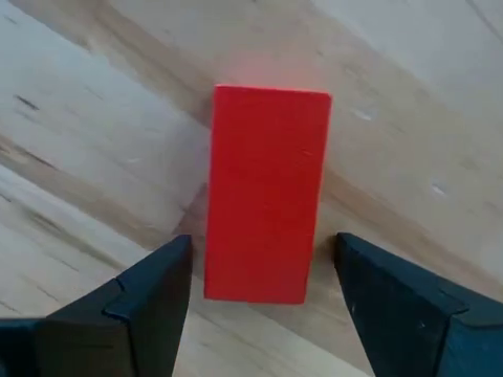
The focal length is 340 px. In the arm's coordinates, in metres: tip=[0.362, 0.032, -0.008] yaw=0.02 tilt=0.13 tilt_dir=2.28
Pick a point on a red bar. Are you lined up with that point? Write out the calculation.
Red bar: pixel (268, 194)
Where the gripper would land: (269, 246)
Offset right in the image ≈ -0.002 m
Offset up in the image ≈ 0.021 m
Image right, in the arm's axes = (cos(yaw), sin(yaw)) = (cos(0.02), sin(0.02)) = (1.000, 0.020)
Image up, in the arm's axes = (-sin(yaw), cos(yaw)) = (-0.020, 1.000)
Move = offset right · image right + offset up · image up = -0.002 · (1.000, 0.020) + 0.021 · (-0.020, 1.000) = (-0.002, 0.021) m
New position = tip + move = (0.362, 0.032) + (-0.002, 0.021) = (0.360, 0.053) m
Distance to move = √((-0.002)² + 0.021²) = 0.021 m
Lined up (within 0.02 m)? 0.021 ≥ 0.02, so no
